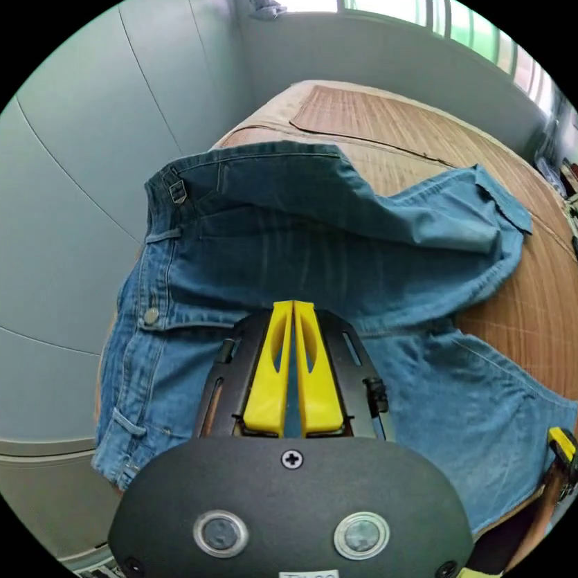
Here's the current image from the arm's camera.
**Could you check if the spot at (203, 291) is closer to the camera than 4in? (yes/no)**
No

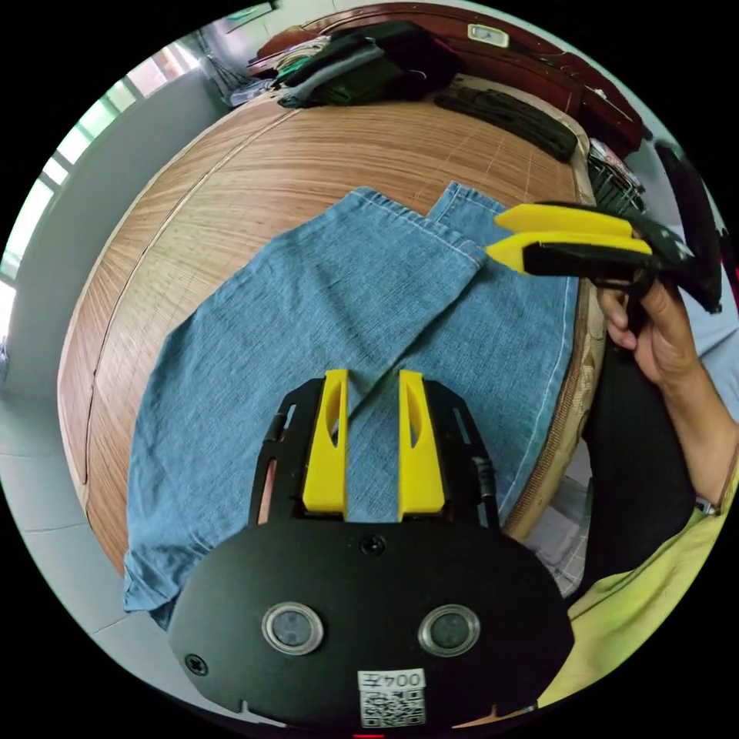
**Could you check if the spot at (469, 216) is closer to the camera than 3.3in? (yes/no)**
No

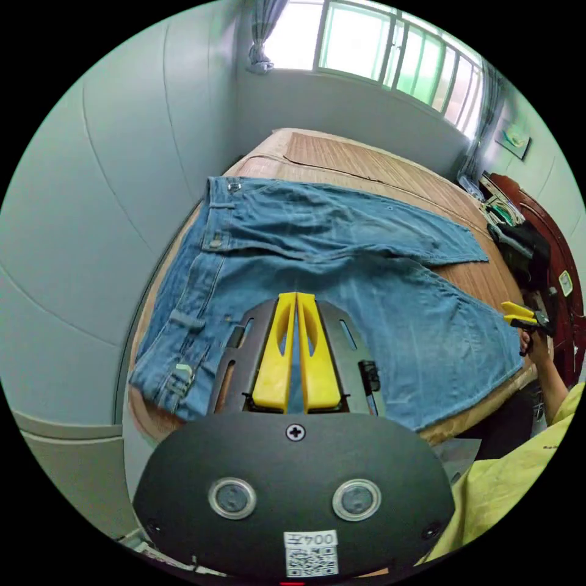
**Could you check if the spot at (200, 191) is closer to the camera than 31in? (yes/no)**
No

